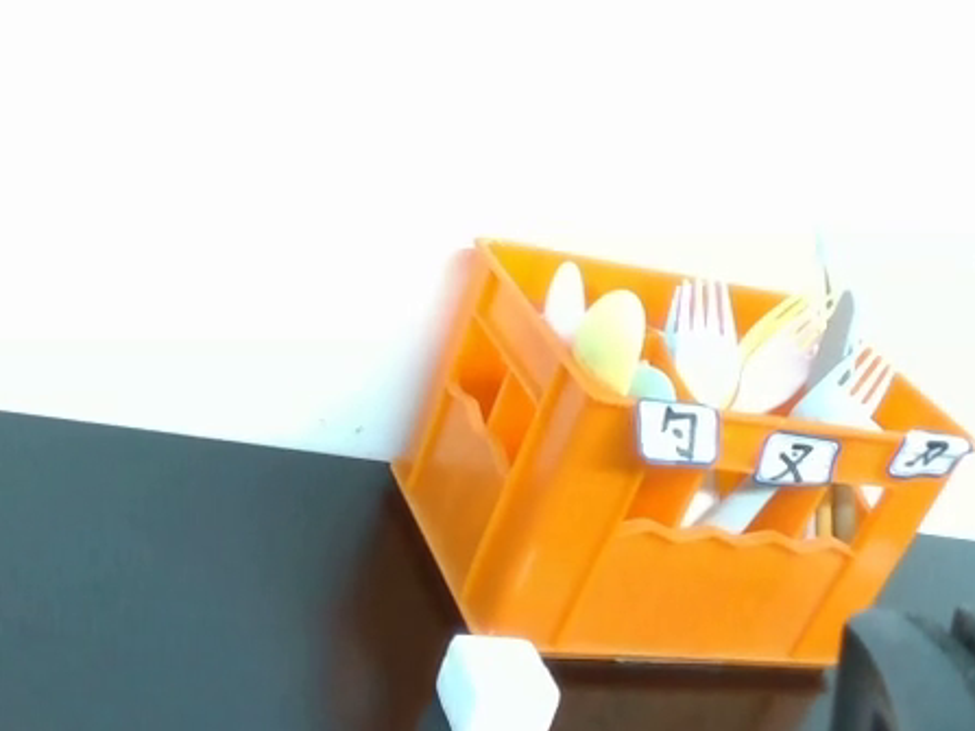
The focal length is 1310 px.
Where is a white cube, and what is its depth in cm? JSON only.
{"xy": [498, 692], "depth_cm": 50.7}
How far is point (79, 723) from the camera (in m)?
0.457
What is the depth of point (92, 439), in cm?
61.0
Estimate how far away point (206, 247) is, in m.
0.594
